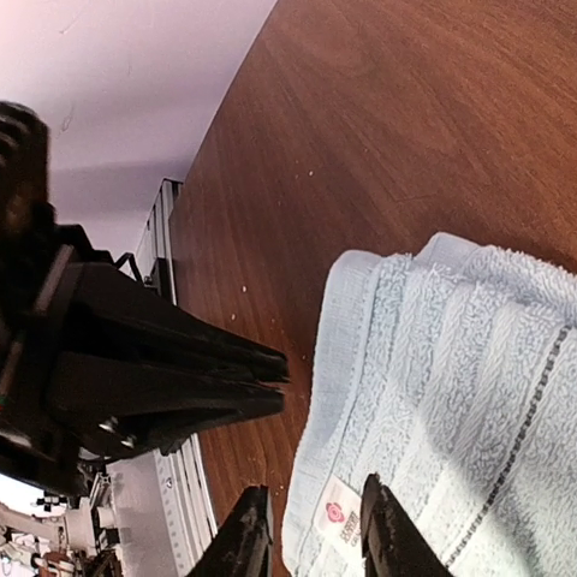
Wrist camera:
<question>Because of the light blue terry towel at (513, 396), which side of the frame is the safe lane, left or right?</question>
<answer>left</answer>
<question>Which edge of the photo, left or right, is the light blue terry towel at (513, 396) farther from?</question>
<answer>left</answer>
